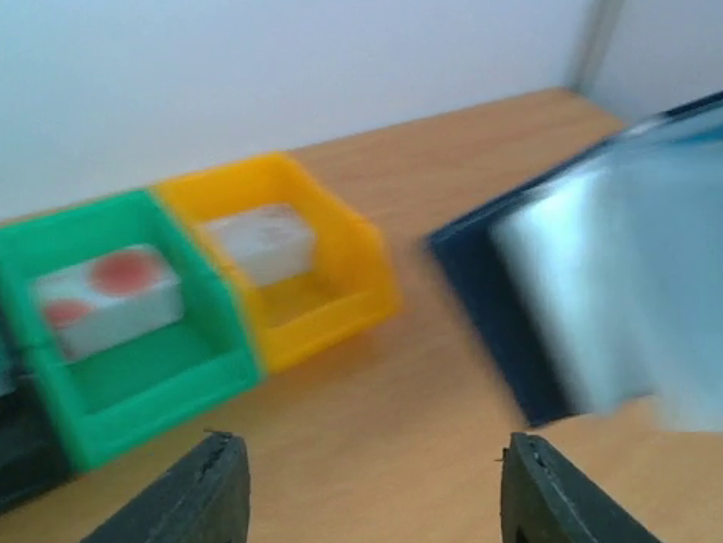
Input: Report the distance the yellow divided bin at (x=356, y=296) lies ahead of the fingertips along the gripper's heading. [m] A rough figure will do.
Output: 0.32
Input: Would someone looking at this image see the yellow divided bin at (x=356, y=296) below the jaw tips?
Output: no
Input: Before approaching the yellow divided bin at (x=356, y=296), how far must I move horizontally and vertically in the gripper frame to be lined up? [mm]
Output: 17 left / 152 down
